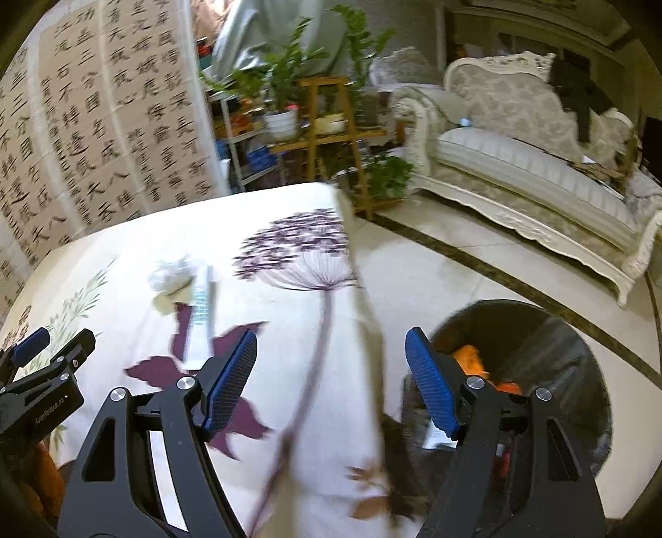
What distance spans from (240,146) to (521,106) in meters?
1.84

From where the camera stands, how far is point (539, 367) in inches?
9.24

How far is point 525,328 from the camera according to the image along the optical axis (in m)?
0.26

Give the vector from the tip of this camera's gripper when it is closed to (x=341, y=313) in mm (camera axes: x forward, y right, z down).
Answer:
(54, 5, -3)

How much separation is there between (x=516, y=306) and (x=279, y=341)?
285mm

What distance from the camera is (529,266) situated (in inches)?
40.93

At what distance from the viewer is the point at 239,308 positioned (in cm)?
19.6

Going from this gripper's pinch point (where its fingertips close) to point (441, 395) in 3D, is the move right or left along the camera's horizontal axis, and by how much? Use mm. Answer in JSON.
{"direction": "right", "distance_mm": 36}

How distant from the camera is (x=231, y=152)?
1126mm

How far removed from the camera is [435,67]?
284.1 centimetres

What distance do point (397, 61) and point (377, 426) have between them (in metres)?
3.48

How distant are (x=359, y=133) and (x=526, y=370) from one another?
3.695 feet

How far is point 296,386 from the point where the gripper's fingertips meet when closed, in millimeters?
46

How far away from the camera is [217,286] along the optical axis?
216mm

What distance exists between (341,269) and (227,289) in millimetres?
102

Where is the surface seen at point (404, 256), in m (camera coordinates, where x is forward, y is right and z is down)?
(1.163, 0.336, -0.049)

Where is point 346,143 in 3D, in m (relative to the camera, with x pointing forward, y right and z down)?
(1.165, 0.071, -0.613)

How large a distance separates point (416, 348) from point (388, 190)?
126.6 centimetres

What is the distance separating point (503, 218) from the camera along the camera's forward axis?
1159 millimetres

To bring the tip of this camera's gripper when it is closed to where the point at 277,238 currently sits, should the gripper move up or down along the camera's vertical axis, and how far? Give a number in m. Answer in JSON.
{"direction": "up", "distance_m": 0.066}

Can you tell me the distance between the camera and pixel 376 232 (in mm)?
1312

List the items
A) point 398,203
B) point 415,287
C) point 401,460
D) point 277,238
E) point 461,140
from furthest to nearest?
1. point 398,203
2. point 461,140
3. point 415,287
4. point 277,238
5. point 401,460

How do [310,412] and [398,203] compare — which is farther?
[398,203]

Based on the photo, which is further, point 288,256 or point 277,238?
point 277,238

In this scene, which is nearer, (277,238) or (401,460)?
(401,460)

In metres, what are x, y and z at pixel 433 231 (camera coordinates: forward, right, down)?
(1.288, 0.543, -0.190)

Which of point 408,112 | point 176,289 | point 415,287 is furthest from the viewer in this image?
point 408,112
